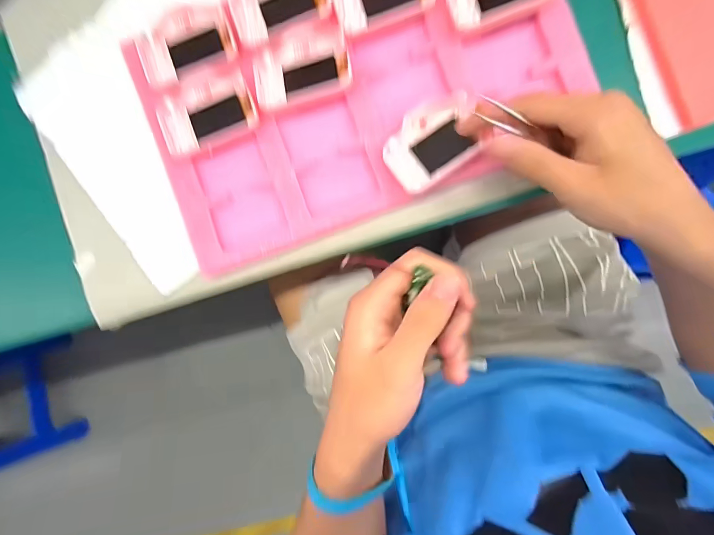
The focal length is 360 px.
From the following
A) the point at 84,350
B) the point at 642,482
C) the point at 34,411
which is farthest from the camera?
the point at 84,350

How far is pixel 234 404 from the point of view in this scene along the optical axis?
4.827 feet

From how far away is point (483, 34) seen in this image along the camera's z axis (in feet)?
1.003

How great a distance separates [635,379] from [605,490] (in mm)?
208

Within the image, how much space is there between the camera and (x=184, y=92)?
1.051ft

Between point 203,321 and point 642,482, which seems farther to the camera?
point 203,321

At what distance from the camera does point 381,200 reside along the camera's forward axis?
315 millimetres

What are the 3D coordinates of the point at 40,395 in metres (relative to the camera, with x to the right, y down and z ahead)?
(-0.870, 0.351, 1.003)

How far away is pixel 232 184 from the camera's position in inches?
12.82

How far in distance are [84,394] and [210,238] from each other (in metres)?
1.100

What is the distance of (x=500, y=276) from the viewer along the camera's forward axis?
0.471 metres

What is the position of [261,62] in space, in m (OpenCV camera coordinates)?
(-0.083, -0.178, 0.316)

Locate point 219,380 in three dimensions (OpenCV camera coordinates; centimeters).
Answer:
(-54.3, 44.6, 144.4)

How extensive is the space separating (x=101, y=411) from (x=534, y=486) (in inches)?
51.72

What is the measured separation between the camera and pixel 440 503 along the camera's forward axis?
306mm

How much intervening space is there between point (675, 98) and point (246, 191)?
1.205 ft

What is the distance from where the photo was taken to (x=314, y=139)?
1.057 feet

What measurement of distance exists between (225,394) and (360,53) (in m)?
1.427

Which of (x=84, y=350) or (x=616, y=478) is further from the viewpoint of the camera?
(x=84, y=350)

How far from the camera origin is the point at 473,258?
51.6 cm

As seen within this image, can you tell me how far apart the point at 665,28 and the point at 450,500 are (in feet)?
1.386

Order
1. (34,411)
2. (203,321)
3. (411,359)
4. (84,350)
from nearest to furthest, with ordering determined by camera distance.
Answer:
1. (411,359)
2. (34,411)
3. (84,350)
4. (203,321)

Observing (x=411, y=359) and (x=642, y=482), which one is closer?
(x=411, y=359)
